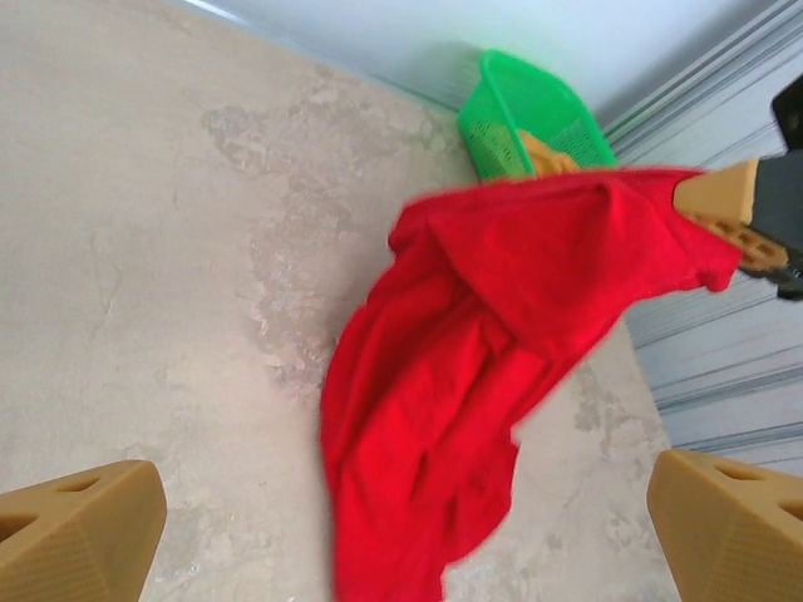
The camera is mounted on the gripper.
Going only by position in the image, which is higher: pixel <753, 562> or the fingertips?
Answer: The fingertips are higher in the image.
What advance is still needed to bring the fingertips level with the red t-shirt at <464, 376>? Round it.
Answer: 21 cm or so.
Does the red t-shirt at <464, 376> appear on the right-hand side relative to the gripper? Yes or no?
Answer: Yes.
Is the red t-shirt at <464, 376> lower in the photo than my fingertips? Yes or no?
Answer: No.
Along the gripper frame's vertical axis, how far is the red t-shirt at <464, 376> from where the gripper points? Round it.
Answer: Shift 12 cm down.
